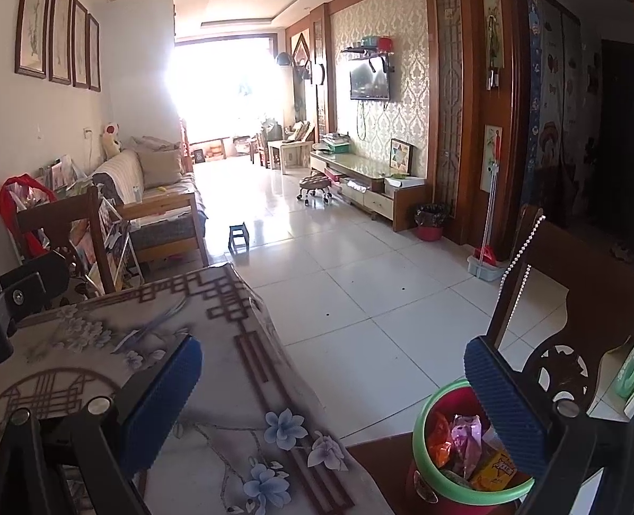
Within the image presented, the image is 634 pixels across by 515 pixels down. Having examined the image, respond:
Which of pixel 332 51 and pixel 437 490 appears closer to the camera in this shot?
pixel 437 490

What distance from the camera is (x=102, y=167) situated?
1949 mm

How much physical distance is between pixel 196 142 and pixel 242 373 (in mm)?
5476

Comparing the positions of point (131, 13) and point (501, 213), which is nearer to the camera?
point (501, 213)

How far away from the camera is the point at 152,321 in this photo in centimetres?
59.7

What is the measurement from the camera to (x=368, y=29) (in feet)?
9.23

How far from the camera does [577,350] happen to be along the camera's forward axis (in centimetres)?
39.8

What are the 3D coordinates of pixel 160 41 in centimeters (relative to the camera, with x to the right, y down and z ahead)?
(-176.2, -235.2, 271.1)

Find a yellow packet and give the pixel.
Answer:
[496,466]

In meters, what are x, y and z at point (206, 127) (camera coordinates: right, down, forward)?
(-1.913, -2.212, 5.044)

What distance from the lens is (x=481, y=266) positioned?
1.97 m

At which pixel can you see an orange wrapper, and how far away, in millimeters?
(440, 439), 442 millimeters

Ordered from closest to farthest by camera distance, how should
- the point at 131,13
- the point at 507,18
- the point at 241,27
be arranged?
the point at 507,18 → the point at 131,13 → the point at 241,27

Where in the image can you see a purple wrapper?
(465, 434)

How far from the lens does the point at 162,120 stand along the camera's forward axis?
3.17 meters

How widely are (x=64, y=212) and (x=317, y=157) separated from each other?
327.1 centimetres

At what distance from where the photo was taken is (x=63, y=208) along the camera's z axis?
87.2 centimetres

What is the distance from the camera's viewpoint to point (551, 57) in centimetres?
163.7

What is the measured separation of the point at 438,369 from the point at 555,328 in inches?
32.00

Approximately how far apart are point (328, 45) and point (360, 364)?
12.634 feet
